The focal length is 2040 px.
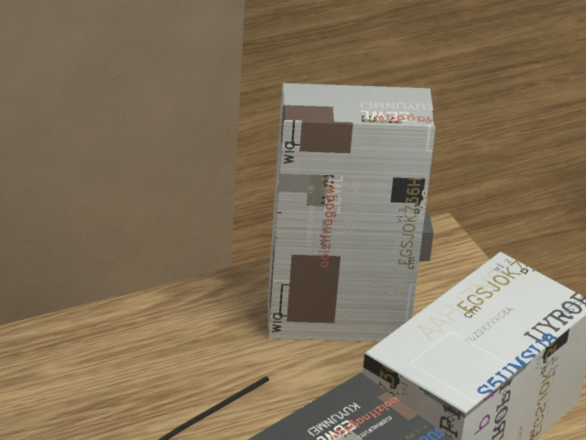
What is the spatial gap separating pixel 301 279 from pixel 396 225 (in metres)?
0.069

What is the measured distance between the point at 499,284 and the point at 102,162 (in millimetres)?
568

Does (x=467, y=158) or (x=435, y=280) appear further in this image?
(x=467, y=158)

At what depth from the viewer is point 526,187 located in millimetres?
2631

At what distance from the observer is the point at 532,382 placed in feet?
3.818

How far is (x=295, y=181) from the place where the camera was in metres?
1.194

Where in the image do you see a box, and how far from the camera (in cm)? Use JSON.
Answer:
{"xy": [348, 210], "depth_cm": 120.8}

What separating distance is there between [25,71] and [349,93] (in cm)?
47.3

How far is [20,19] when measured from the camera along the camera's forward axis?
156.9 cm

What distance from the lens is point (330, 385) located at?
1236mm

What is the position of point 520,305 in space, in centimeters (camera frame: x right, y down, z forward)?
(13.2, 5.0, 118.4)

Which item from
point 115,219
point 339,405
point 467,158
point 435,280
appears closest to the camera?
point 339,405

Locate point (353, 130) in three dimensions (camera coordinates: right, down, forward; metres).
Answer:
(0.035, -0.051, 1.173)

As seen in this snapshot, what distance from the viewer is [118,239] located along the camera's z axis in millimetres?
1743

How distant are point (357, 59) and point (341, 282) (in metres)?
1.633

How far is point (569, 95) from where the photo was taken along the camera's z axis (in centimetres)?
280.9

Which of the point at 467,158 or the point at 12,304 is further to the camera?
the point at 467,158

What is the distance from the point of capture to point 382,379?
3.748 feet
